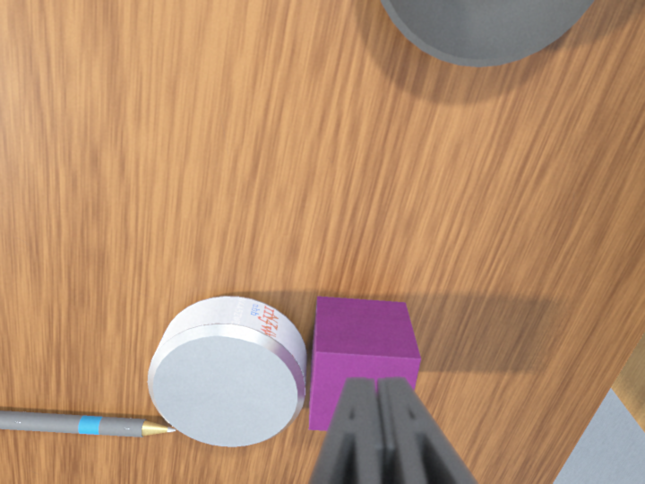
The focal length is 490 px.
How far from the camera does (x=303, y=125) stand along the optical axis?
0.777 ft

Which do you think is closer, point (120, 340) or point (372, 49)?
point (372, 49)

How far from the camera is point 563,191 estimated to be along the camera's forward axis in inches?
9.89

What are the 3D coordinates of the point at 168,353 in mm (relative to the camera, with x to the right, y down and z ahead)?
(-78, 57, 252)

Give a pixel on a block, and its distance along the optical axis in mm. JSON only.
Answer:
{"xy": [357, 350], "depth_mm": 237}

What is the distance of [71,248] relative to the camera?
0.266 meters

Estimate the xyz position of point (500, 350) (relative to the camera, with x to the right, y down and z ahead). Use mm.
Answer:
(106, 64, 294)

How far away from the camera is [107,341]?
0.957ft

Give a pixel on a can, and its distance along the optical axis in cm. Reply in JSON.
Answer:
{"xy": [229, 372], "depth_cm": 25.7}

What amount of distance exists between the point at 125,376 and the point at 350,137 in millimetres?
200

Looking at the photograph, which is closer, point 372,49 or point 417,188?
point 372,49

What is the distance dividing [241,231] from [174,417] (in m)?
0.109

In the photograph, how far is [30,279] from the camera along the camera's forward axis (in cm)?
27.4

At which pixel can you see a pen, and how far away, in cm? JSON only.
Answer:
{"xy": [80, 424], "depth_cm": 30.8}

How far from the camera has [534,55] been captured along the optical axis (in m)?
0.223

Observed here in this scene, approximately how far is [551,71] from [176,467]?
0.329 meters

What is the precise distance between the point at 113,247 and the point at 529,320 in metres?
0.237

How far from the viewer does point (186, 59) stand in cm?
22.4

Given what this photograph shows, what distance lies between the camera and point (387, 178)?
0.815ft

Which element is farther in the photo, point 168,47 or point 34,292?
point 34,292
